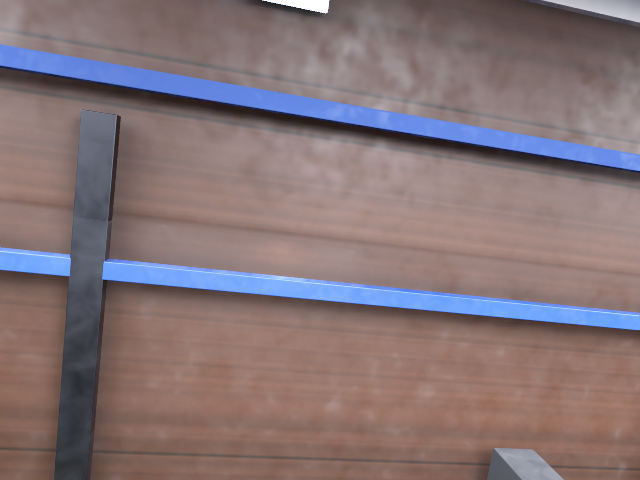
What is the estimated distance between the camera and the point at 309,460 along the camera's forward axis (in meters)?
1.071

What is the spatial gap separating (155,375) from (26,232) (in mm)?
373

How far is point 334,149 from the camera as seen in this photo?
97.4cm

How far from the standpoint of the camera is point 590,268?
111.4 cm

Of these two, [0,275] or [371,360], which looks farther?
[371,360]

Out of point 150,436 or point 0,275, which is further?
point 150,436

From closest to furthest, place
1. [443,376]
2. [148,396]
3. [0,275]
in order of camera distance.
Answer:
[0,275] < [148,396] < [443,376]

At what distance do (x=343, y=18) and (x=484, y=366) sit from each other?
0.818 metres

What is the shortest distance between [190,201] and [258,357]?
356 millimetres

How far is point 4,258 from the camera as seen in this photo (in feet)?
2.782

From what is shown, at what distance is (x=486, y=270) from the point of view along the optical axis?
1071 millimetres

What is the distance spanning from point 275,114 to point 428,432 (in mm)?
791

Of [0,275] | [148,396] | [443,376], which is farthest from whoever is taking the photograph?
[443,376]

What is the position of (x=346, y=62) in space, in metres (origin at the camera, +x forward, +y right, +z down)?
(0.951, 0.053, -0.353)

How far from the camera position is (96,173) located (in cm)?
85.1

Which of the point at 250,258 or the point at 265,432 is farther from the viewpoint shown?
the point at 265,432

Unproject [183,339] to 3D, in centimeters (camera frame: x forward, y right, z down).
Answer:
(98.3, -28.1, 20.5)

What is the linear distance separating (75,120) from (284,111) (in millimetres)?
388

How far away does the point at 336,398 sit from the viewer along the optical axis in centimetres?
105.9

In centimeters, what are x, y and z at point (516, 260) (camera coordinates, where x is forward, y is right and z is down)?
(107.9, 44.4, 4.6)

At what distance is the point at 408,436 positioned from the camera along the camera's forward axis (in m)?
1.103

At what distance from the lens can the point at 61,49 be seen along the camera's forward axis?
0.866 m

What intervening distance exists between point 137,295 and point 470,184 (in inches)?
28.79
